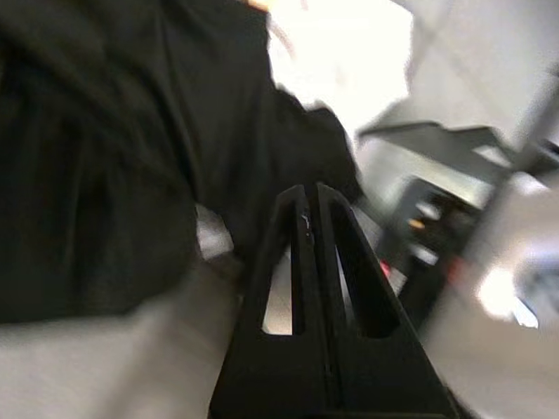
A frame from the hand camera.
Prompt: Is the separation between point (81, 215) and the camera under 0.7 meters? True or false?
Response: true

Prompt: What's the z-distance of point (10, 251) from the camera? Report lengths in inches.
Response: about 11.0 inches

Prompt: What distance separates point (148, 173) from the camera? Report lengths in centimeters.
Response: about 35.7 centimeters

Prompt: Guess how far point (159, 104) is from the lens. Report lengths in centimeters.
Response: about 34.5 centimeters

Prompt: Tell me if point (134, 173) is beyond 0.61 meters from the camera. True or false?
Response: false

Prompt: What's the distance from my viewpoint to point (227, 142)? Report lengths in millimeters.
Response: about 379 millimeters

